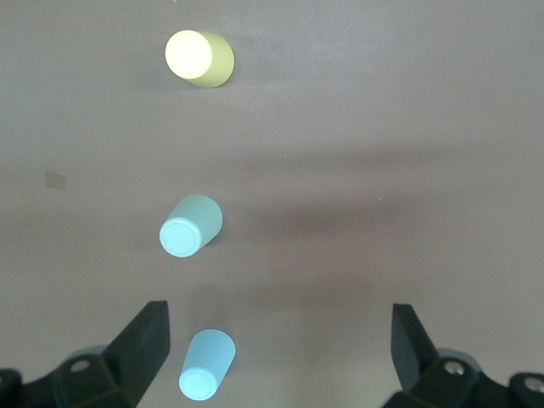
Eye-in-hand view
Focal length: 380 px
distance camera to the yellow cup at (198, 58): 45.1 cm
the yellow cup at (198, 58) alignment move from the gripper axis: left: 11.9 cm and up: 16.4 cm
L/R of the grey-green cup at (190, 226) w.r.t. gripper: left
measured depth of the grey-green cup at (190, 226): 49.2 cm
